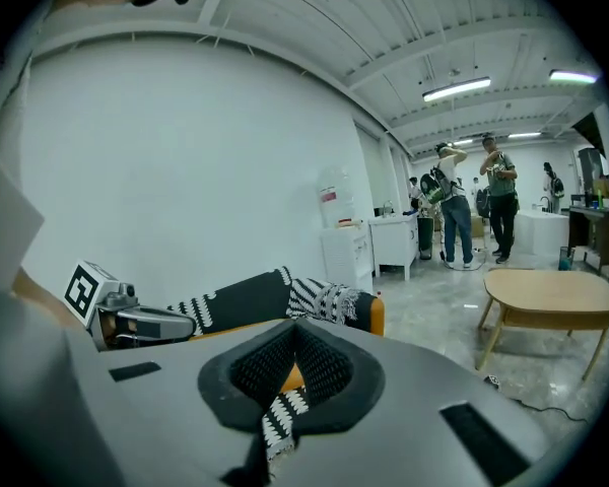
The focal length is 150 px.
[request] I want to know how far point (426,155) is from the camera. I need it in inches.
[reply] 143.9 in
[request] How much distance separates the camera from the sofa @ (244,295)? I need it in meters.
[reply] 0.808 m
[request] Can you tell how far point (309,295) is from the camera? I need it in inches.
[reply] 33.4 in
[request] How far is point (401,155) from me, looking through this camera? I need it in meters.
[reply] 3.561 m
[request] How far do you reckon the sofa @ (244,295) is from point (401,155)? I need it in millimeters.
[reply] 4941 mm
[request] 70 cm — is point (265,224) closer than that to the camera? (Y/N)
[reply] N
